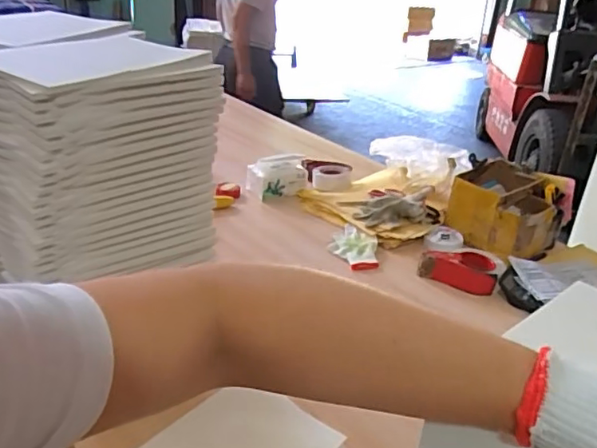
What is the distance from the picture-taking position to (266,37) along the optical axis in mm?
2670

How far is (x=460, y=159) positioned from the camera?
5.112 feet

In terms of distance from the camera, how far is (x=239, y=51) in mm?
2817

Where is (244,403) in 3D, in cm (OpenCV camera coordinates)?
(-7.5, 24.9, 80.1)

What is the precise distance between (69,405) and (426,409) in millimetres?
183

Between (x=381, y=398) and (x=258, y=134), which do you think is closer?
(x=381, y=398)

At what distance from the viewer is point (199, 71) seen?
766mm

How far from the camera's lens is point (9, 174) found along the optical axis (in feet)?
2.421

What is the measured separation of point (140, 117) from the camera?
2.427 ft

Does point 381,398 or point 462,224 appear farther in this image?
point 462,224

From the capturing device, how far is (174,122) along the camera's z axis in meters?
0.778

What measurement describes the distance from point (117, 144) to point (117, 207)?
0.089 metres

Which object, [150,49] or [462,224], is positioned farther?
[462,224]

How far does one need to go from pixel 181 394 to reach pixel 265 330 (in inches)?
2.31

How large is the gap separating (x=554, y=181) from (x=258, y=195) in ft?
2.392

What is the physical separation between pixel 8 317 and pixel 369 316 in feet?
0.589

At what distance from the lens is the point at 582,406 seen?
271 millimetres

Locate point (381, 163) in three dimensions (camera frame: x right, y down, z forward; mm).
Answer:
(241, -177, 1682)

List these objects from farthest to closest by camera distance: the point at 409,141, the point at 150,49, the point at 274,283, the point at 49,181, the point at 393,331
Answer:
the point at 409,141
the point at 150,49
the point at 49,181
the point at 274,283
the point at 393,331

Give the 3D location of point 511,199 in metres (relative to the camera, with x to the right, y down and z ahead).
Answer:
(0.489, -0.057, 1.316)

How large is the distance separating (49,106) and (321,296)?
0.470 meters

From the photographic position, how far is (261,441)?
2.410ft

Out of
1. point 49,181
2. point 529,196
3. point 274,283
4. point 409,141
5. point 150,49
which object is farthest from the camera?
point 409,141
